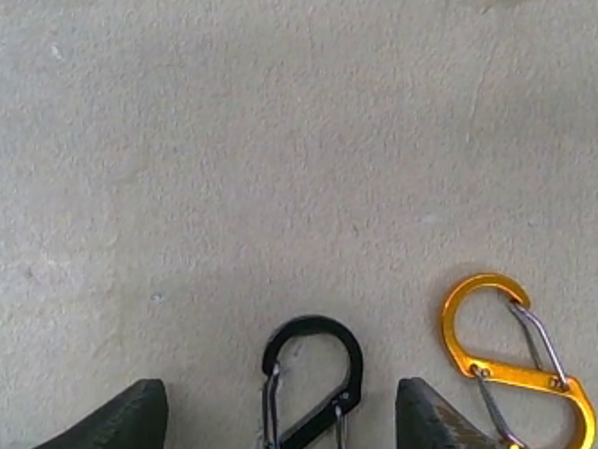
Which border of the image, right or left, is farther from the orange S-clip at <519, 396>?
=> left
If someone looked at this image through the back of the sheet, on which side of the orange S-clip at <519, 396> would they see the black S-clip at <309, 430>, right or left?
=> right
